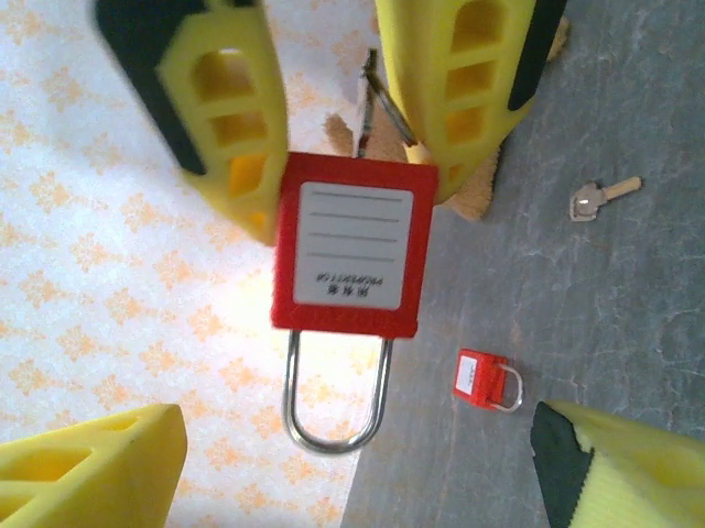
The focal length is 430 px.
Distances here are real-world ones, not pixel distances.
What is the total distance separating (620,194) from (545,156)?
0.342 ft

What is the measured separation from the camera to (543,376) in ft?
0.89

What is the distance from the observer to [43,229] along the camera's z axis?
24.26 inches

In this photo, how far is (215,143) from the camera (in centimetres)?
8.7

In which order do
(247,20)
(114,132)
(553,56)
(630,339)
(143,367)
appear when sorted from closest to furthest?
1. (247,20)
2. (630,339)
3. (553,56)
4. (114,132)
5. (143,367)

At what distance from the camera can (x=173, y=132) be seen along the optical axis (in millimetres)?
84

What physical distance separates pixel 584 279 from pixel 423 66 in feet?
0.71

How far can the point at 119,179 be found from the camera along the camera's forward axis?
609 millimetres

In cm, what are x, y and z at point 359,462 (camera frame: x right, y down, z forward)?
(2.0, 32.0, 69.9)

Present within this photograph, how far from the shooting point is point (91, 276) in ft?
2.08

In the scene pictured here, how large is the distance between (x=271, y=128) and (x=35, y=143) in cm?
67.0

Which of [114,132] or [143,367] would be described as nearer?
[114,132]

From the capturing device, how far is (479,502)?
0.31 meters

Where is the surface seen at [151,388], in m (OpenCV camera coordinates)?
(-0.305, 0.193, 0.672)

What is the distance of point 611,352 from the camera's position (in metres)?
0.22

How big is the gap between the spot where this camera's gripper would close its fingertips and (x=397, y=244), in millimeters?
43

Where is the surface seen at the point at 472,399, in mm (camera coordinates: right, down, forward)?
(92, 99, 317)

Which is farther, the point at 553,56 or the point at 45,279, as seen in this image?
the point at 45,279

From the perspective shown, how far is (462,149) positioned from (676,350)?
0.16 m

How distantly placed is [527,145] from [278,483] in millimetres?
639

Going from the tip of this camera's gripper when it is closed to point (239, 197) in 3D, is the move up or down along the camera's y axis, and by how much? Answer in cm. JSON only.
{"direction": "up", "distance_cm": 5.0}

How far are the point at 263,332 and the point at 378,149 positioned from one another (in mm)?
369

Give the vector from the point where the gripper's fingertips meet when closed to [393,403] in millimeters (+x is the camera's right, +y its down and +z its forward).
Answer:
(62, 151, 488)

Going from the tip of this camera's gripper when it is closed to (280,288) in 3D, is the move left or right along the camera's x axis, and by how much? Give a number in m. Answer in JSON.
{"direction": "left", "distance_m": 0.018}

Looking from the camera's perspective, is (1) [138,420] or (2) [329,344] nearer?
(1) [138,420]

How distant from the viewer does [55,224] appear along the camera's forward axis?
61.6cm

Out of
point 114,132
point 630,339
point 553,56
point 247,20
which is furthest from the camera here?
point 114,132
